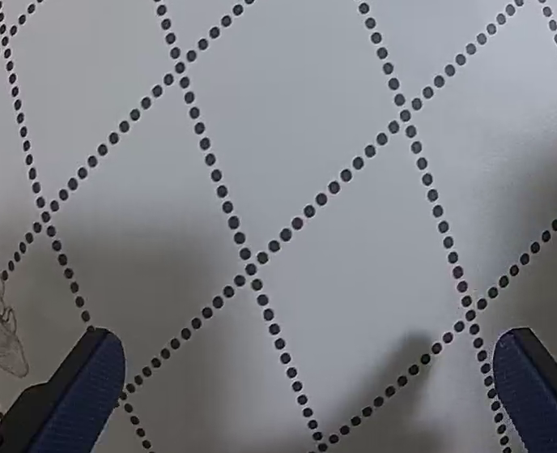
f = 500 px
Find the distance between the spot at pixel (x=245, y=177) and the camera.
The spot at pixel (x=245, y=177) sits about 7.5 in away.

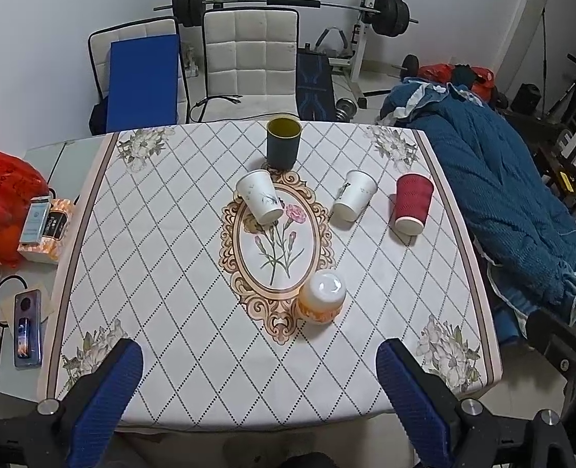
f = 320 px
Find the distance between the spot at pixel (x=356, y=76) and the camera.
The spot at pixel (x=356, y=76) sits about 87.0 in away.

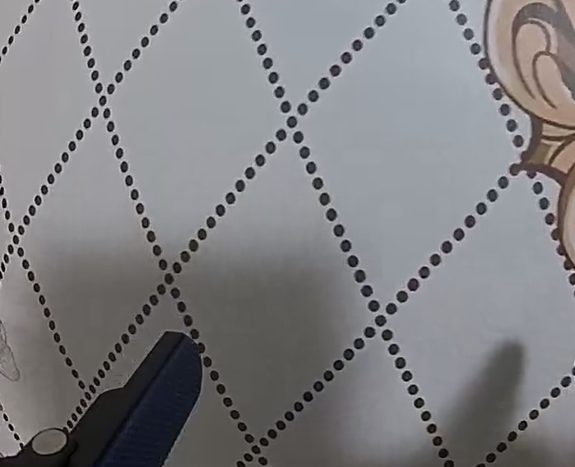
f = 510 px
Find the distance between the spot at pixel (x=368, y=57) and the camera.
The spot at pixel (x=368, y=57) sits about 7.3 in away.

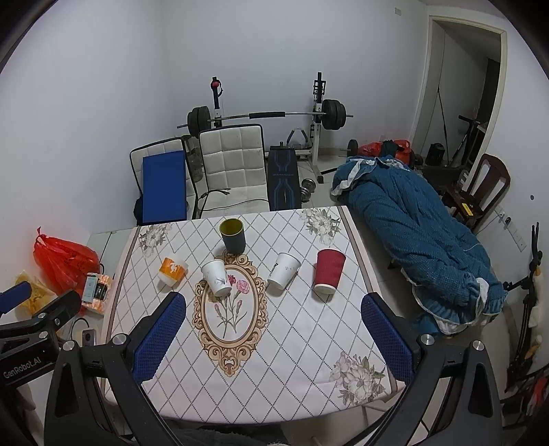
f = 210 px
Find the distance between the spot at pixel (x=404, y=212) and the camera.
The spot at pixel (x=404, y=212) sits about 52.1 in away.

